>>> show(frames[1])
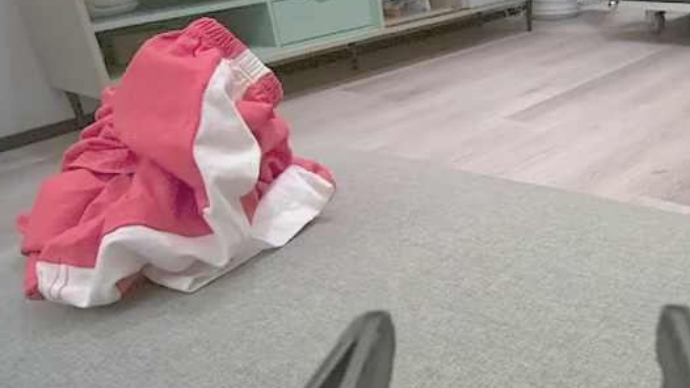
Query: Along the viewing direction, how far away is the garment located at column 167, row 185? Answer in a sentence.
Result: The camera is separated from the garment located at column 167, row 185 by 0.402 m.
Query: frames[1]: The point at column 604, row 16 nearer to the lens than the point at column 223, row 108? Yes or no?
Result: No
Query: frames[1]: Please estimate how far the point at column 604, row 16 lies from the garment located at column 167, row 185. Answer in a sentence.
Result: The segment joining the point at column 604, row 16 and the garment located at column 167, row 185 has a length of 3.206 m.
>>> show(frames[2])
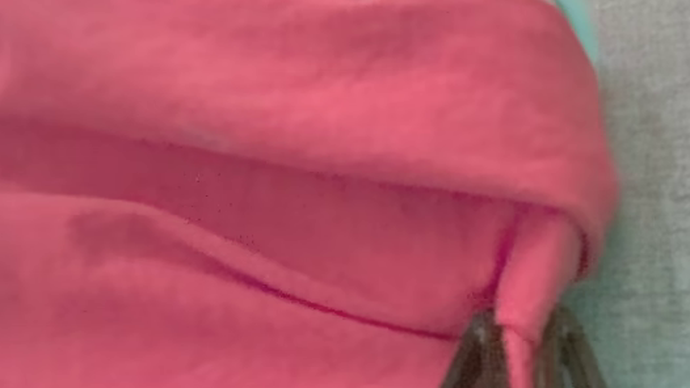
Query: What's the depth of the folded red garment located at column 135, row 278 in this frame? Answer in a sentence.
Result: From where the picture was taken, the folded red garment located at column 135, row 278 is about 0.115 m away.
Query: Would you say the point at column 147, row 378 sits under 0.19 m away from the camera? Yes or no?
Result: Yes
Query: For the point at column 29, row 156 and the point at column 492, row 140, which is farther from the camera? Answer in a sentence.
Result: Of the two, the point at column 29, row 156 and the point at column 492, row 140, the farther is the point at column 29, row 156.
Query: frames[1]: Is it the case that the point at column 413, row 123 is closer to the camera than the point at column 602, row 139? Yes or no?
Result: No
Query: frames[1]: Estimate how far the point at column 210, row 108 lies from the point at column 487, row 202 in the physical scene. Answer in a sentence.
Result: The distance of the point at column 487, row 202 from the point at column 210, row 108 is about 0.185 m.
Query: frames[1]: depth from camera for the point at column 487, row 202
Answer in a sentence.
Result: The distance between the camera and the point at column 487, row 202 comes out to 0.449 m.
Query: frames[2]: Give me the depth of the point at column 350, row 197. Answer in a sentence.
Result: The point at column 350, row 197 has a depth from the camera of 0.111 m.
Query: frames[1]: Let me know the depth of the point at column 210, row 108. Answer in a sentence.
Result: The point at column 210, row 108 sits 0.386 m from the camera.
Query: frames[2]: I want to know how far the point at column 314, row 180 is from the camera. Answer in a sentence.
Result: The point at column 314, row 180 lies at roughly 0.113 m from the camera.
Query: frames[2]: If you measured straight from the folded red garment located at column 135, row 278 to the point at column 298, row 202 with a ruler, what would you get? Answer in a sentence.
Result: The folded red garment located at column 135, row 278 and the point at column 298, row 202 sit about 0.028 m from each other.
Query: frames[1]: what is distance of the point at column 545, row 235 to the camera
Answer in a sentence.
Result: The point at column 545, row 235 lies at roughly 0.378 m from the camera.
